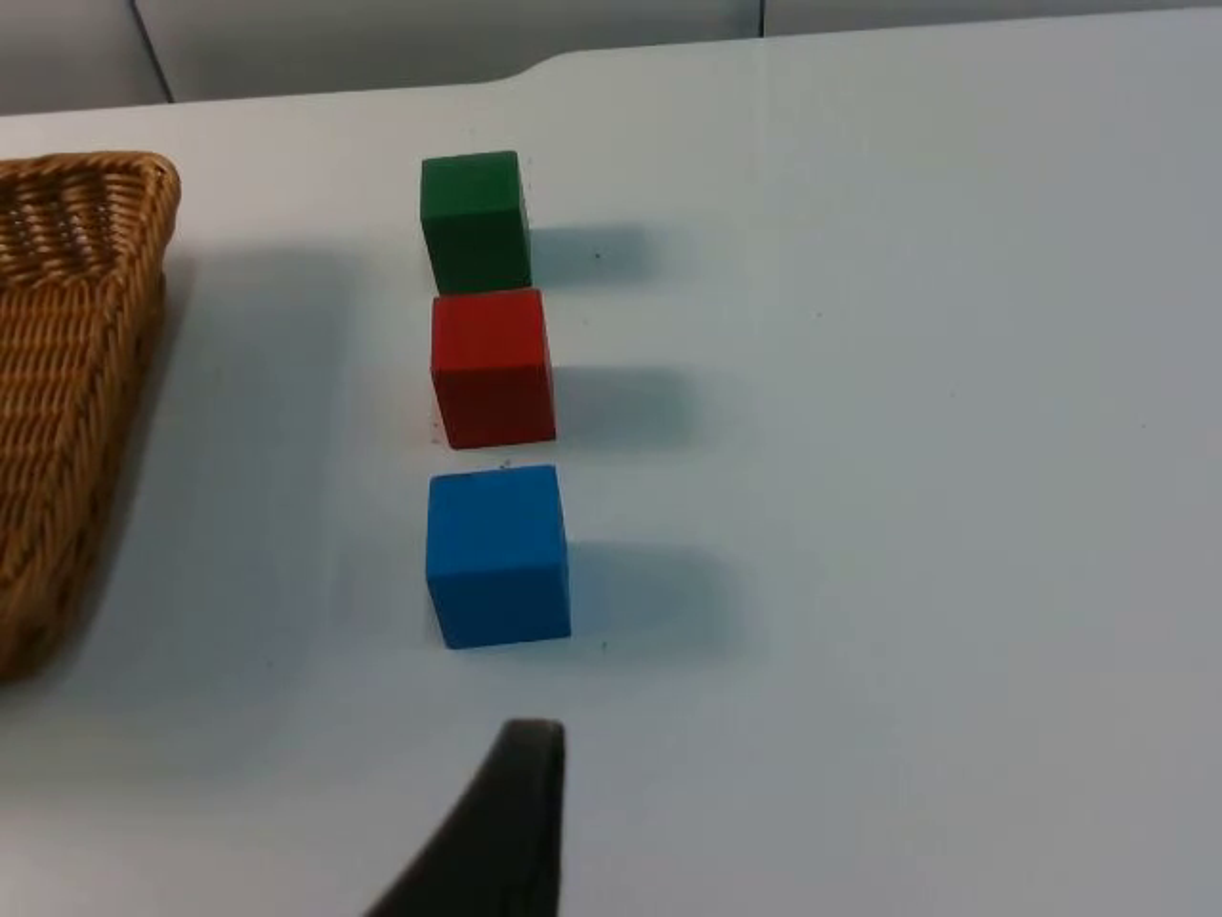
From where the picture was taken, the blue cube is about forty-one centimetres away.
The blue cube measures five centimetres across.
